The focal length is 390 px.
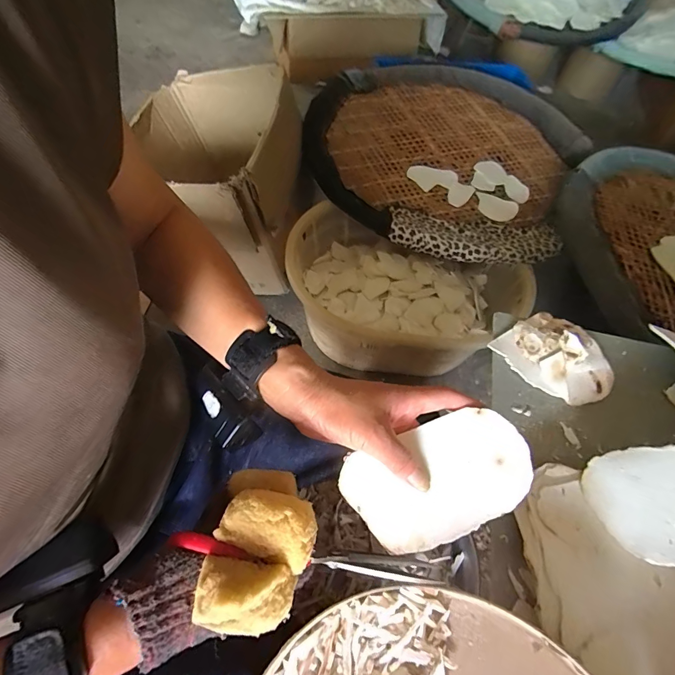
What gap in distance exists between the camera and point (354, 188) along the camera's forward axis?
104.8 cm

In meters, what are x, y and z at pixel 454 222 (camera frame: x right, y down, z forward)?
(0.299, -0.293, 0.986)

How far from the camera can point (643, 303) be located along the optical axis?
87.0 cm

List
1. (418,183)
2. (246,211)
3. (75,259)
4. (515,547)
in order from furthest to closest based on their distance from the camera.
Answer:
(418,183) > (246,211) > (515,547) > (75,259)

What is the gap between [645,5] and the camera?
1726 millimetres

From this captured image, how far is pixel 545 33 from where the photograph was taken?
1736 mm

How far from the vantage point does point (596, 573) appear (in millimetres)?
332

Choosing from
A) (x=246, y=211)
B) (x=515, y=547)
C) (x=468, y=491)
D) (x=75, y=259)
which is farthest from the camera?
(x=246, y=211)

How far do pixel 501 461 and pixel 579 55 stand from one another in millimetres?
2272

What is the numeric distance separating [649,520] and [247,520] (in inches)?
13.92

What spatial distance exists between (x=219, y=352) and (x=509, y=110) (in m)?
1.405

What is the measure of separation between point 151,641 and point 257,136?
1.250m

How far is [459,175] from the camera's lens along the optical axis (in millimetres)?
1098

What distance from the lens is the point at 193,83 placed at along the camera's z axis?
3.771 ft

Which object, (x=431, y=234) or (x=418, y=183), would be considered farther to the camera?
(x=418, y=183)

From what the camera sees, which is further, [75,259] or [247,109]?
[247,109]

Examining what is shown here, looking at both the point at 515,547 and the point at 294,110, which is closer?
the point at 515,547

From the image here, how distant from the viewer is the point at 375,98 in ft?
4.320

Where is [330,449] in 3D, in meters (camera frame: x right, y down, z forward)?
(-0.008, 0.134, 0.456)

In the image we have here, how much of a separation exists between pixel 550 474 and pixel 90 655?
38.9 centimetres

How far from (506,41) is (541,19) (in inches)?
6.26

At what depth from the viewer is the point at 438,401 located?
1.003 ft

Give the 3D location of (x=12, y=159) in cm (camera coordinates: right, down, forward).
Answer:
(-12.8, -7.0, 15.6)
